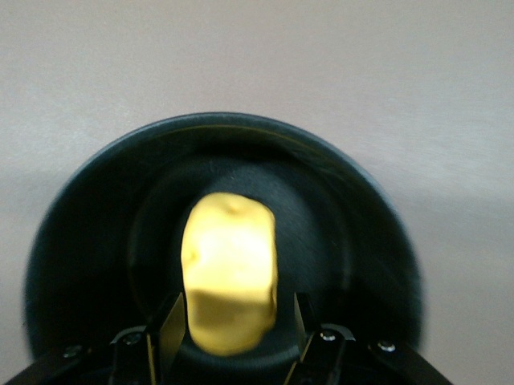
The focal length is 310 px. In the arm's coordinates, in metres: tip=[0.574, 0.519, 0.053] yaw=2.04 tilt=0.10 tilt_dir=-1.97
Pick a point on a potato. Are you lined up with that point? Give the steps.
Potato: at (229, 269)
Spot straight below the gripper: (239, 303)
Offset right in the picture ≈ -0.005 m
Offset up in the picture ≈ 0.019 m
Picture right, in the arm's axes = (cos(yaw), sin(yaw)) = (cos(2.04), sin(2.04)) = (-0.452, 0.892)
Picture up, in the arm's axes = (-sin(yaw), cos(yaw)) = (-0.892, -0.452)
Move = offset right × picture right + offset up × picture up = -0.005 × (-0.452, 0.892) + 0.019 × (-0.892, -0.452) = (-0.015, -0.013) m
New position = tip + move = (0.574, 0.519) + (-0.015, -0.013) = (0.559, 0.506) m
Length of the move = √((-0.015)² + (-0.013)²) = 0.01985 m
Lined up (within 0.02 m)? 0.01985 < 0.02, so yes
